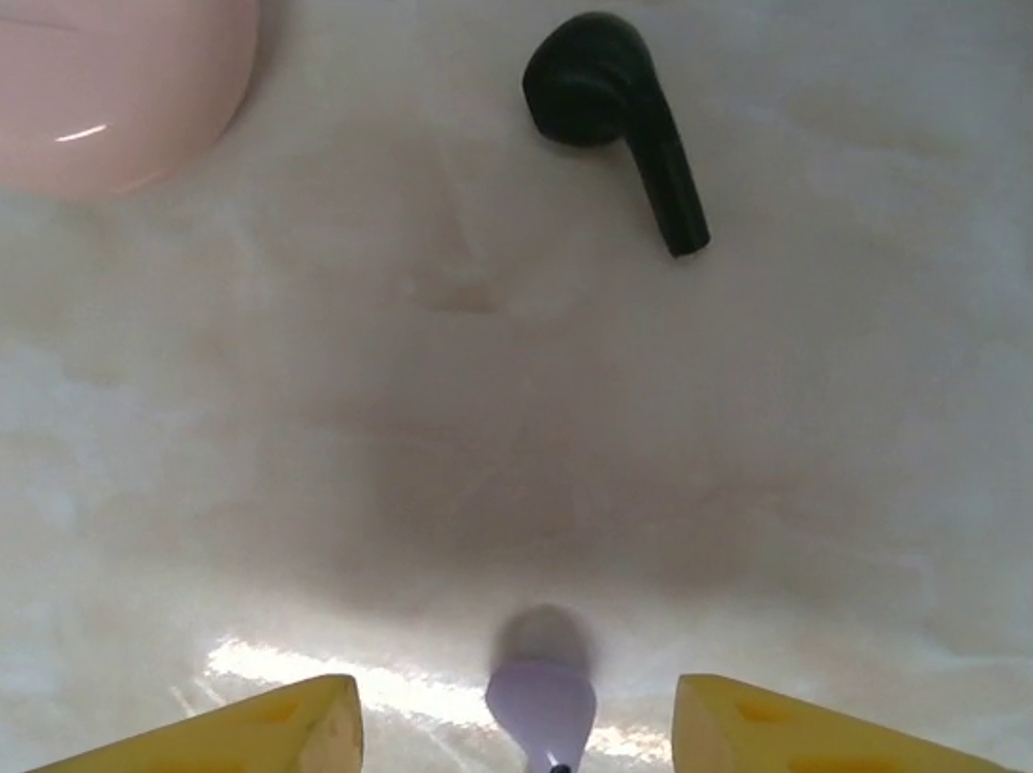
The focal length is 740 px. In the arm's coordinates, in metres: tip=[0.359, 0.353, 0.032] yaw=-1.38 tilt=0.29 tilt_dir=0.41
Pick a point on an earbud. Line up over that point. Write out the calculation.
Earbud: pixel (591, 85)
Where the gripper would land: (526, 637)
Error right in the image ≈ 0.009 m
Error up in the image ≈ 0.078 m
Image right, in the arm's axes = (cos(yaw), sin(yaw)) = (cos(-1.38), sin(-1.38)) = (0.190, -0.982)
Image up, in the arm's axes = (-sin(yaw), cos(yaw)) = (0.982, 0.190)
Move = error right × image right + error up × image up = 0.009 × (0.190, -0.982) + 0.078 × (0.982, 0.190) = (0.078, 0.006) m
Goal = tip + move = (0.359, 0.353) + (0.078, 0.006) = (0.437, 0.359) m
Distance to move = √(0.078² + 0.006²) = 0.078 m
Lined up before the move (within 0.02 m)? 0.078 ≥ 0.02, so no
